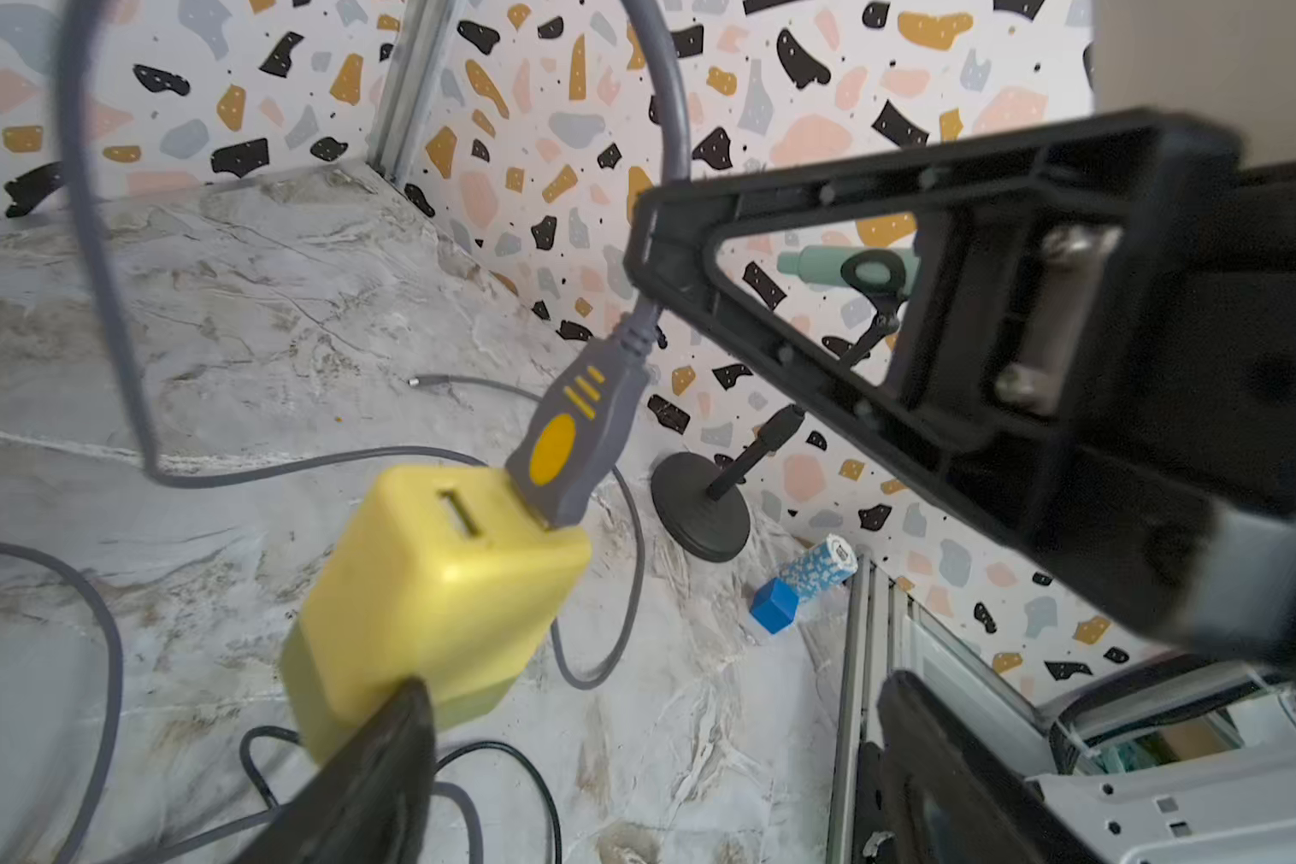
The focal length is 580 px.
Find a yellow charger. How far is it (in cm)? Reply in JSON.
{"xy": [445, 581], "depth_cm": 8.2}
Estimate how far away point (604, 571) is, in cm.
47.7
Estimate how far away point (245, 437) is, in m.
0.387
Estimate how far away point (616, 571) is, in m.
0.484
